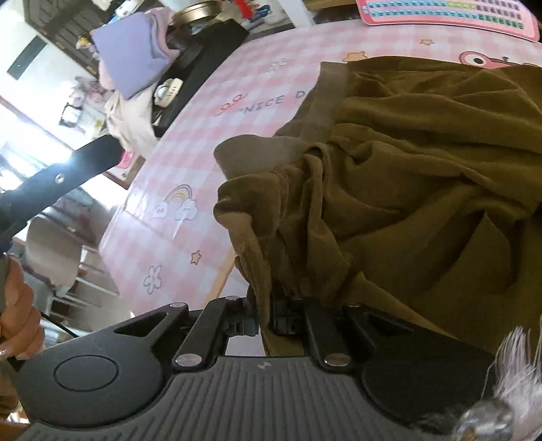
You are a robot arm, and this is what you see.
Q1. What's the depth to the point at column 436, row 197?
(A) 13 cm
(B) 6 cm
A1. A

Q2. From the camera, how far is the point at column 350, row 128?
(A) 9 cm
(B) 19 cm
A2. B

Q3. Estimate depth: the point at column 435, row 277.
(A) 22 cm
(B) 12 cm
(C) 43 cm
A3. B

Q4. In this image, which is closer: the point at column 231, row 95 or the point at column 161, row 133?
(A) the point at column 231, row 95
(B) the point at column 161, row 133
A4. A

Q5. How far does the point at column 161, row 133 sit from the point at column 363, row 212?
(A) 50 cm
(B) 102 cm
A5. A

Q6. distance camera the point at column 363, row 212
(A) 157 cm
(B) 15 cm
(C) 33 cm
(D) 72 cm
A6. B

Q7. Please report the distance between the lens and the point at column 188, row 215.
(A) 45 cm
(B) 20 cm
(C) 30 cm
(D) 13 cm
A7. C

